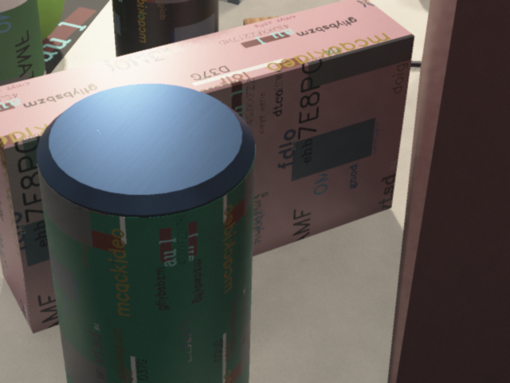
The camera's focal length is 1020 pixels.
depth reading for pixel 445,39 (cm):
25.1
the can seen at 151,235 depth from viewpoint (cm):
29.0
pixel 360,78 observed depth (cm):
41.9
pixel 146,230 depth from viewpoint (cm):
28.9
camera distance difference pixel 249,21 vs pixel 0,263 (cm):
10.1
